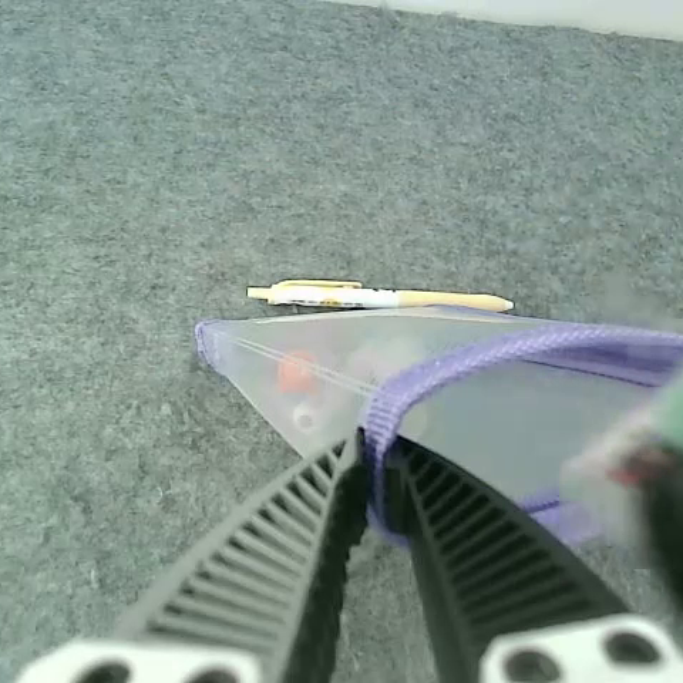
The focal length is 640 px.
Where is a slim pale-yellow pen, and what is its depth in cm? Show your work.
Position in the image: (380, 296)
Opposite edges: (246, 290), (511, 300)
Apparent size = sqrt((511 - 246)^2 + (300 - 290)^2) = 265 px
Physical size: about 14.7 cm
Depth = focal length * physical size / apparent size = 640 * 14.7 / 265 = 35.5 cm
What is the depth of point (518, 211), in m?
0.402
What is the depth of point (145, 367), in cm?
29.9
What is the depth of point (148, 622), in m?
0.081
